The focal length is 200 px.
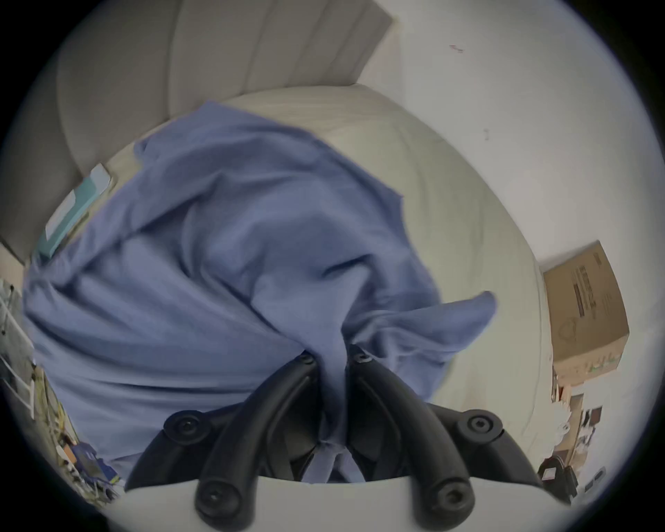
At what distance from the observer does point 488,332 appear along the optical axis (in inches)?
9.04

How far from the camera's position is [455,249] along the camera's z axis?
26.2 cm

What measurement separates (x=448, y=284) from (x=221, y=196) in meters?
0.26

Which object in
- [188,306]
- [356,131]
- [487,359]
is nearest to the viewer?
[188,306]

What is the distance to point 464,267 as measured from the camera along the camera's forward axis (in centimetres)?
25.6

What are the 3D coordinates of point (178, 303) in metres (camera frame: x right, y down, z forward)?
(-0.099, 0.024, 0.100)

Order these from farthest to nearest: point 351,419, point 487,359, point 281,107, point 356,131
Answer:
point 356,131 > point 281,107 > point 487,359 > point 351,419

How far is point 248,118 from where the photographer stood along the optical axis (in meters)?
0.19

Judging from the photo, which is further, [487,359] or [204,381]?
[487,359]

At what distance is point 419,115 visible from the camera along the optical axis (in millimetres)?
631

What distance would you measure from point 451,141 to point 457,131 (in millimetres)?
56

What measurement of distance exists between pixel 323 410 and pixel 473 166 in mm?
1014

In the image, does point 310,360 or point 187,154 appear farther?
point 187,154

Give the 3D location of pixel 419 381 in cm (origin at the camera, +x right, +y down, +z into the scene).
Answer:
(8.2, 10.8, 15.3)

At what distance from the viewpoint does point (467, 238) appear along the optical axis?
0.30m

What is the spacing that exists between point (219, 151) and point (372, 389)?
0.22m

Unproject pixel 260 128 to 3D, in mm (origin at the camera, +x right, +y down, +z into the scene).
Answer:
(-86, -165, 186)

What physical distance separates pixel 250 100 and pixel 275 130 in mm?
117

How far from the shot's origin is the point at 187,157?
0.440 ft

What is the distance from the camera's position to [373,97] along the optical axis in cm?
47.7

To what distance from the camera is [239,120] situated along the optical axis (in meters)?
0.18

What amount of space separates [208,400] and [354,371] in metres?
0.10

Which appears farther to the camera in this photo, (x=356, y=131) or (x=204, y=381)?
(x=356, y=131)
